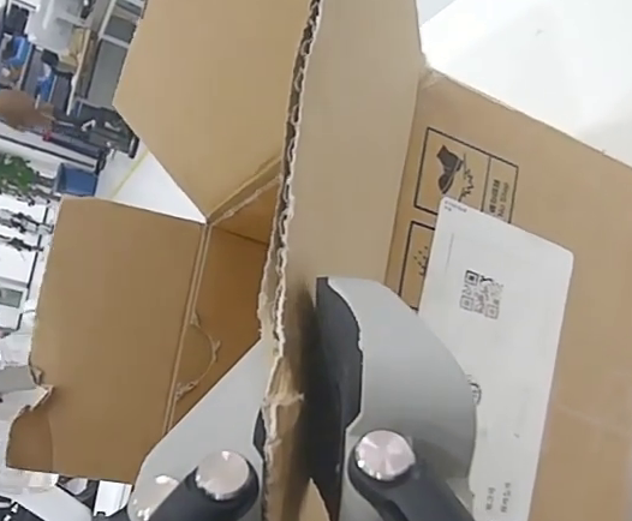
<question>I'm trying to tell which is farther from the camera, pixel [257, 490] or pixel [459, 178]. Reply in plain English.</question>
<answer>Given pixel [257, 490] and pixel [459, 178], the farther one from the lens is pixel [459, 178].</answer>
<question>Depth estimate for pixel [474, 359], please. Reply in plain English.</question>
<answer>The image puts pixel [474, 359] at a depth of 8.4 inches.</answer>
<question>Which is nearer to us in this shot, pixel [512, 324] or pixel [316, 233]? Reply in plain English.</question>
<answer>Comparing pixel [512, 324] with pixel [316, 233], the nearer to the camera is pixel [316, 233].</answer>
<question>Does pixel [507, 378] appear deeper in the image than pixel [76, 33]?</question>
<answer>no</answer>
<question>Now find how far pixel [474, 359] is from pixel [76, 33]. Reply in plain English.</question>
<answer>Pixel [76, 33] and pixel [474, 359] sit about 227.6 inches from each other.</answer>
